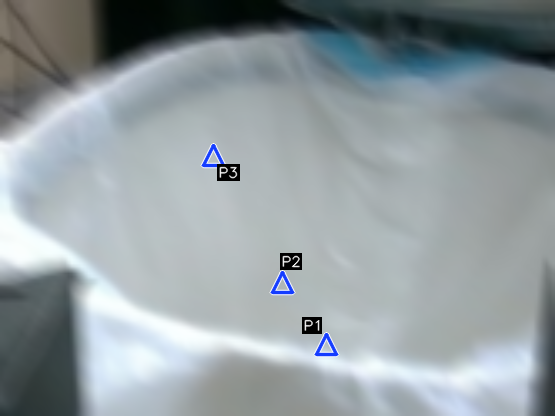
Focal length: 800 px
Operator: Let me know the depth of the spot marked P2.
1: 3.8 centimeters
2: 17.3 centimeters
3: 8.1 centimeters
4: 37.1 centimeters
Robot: 4
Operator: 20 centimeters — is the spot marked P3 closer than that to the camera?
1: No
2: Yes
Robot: 1
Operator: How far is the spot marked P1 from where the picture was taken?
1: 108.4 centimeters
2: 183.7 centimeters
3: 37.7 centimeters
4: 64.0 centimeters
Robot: 3
